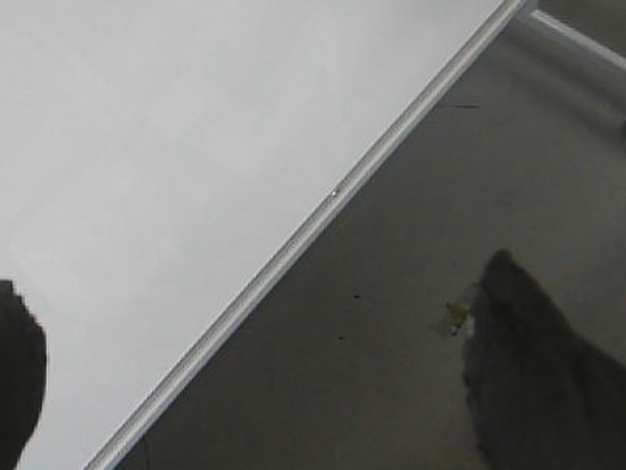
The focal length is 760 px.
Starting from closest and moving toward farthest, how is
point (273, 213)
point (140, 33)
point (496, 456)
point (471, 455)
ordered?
point (496, 456) → point (140, 33) → point (273, 213) → point (471, 455)

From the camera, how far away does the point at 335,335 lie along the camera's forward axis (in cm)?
118.8

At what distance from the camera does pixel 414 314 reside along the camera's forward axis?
3.921ft

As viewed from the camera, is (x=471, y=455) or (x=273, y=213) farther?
(x=471, y=455)

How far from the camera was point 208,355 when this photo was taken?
49.7 cm

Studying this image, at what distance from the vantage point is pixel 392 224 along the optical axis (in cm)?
123.9

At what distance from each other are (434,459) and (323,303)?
0.270 metres

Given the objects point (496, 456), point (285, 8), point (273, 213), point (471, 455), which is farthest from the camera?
point (471, 455)

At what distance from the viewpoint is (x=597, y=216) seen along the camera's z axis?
1240 millimetres

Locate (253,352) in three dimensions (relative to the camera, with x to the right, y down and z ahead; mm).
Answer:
(-92, 179, 1183)

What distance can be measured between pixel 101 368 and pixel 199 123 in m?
0.154

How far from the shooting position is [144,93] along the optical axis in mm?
399

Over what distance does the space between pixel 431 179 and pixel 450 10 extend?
2.432ft

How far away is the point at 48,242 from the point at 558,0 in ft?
3.979

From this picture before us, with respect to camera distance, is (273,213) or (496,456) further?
(273,213)

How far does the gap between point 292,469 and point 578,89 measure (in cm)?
77.6

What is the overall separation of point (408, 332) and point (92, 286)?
2.686 ft

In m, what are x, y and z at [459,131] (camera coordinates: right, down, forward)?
(0.246, -0.176, 1.294)

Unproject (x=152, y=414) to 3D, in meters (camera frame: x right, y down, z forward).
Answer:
(-0.101, 0.112, 0.485)

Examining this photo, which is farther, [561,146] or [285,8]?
[561,146]

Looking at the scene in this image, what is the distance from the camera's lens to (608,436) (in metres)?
0.079

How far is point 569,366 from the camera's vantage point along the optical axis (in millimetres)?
88

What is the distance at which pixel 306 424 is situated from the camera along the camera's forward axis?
1149mm
